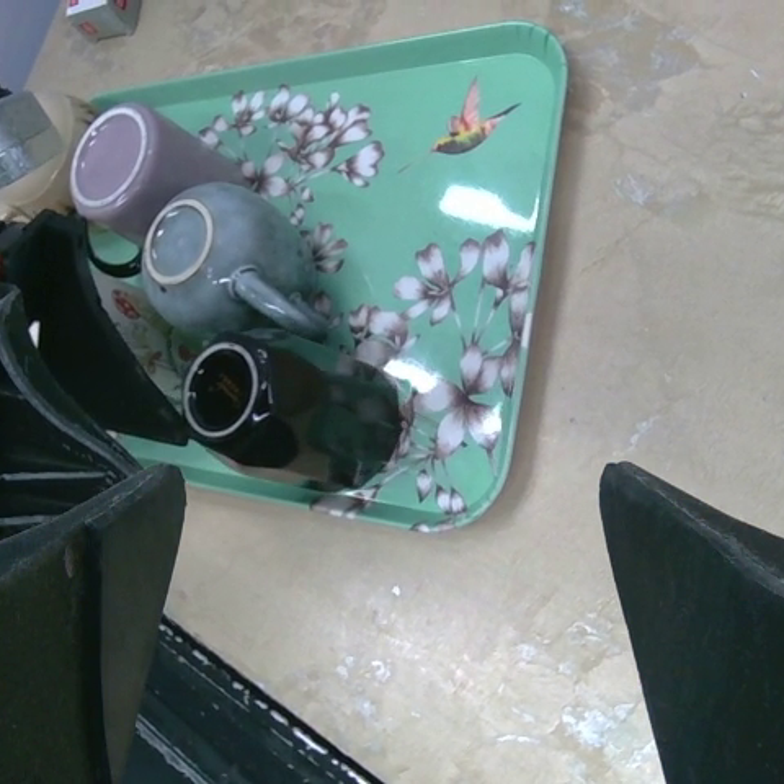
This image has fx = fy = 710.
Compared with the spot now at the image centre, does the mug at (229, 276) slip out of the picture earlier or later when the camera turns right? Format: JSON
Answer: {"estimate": "earlier"}
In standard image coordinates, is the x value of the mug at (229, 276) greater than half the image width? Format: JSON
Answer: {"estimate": "no"}
